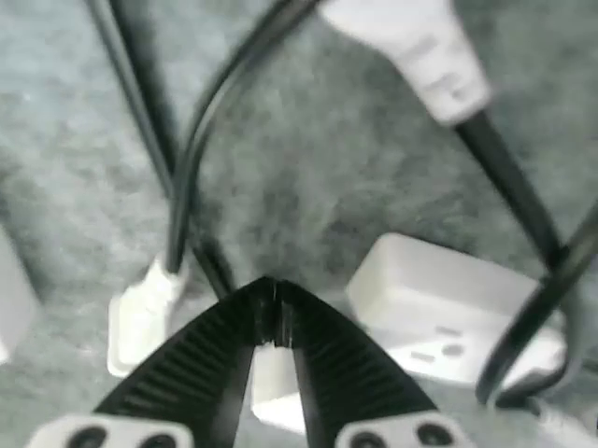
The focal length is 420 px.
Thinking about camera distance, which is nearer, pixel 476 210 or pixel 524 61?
pixel 524 61

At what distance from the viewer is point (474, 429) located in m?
0.18

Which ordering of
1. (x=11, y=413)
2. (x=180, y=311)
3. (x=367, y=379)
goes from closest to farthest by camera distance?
(x=367, y=379) < (x=180, y=311) < (x=11, y=413)

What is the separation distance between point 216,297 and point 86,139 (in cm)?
5.6

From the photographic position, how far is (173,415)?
0.08 meters

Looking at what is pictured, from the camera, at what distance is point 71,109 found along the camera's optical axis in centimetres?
8.4

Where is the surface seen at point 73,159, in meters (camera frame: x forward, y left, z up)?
(0.092, 0.051, 0.014)

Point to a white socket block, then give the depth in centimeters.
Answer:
(448, 322), 9.5 centimeters

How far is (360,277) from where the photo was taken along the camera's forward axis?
0.11m

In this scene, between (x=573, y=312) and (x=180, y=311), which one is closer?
(x=573, y=312)

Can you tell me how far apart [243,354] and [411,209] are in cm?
5.2

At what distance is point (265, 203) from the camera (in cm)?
9.8

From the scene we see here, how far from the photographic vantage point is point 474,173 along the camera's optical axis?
0.09m

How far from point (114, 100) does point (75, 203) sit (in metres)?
0.03

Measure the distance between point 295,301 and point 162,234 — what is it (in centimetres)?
3.9

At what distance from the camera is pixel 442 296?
0.09 meters

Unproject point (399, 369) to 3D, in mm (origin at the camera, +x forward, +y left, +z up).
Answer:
(91, -20, -31)

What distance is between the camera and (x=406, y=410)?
81 millimetres

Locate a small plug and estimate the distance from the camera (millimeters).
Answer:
[141, 317], 123 millimeters
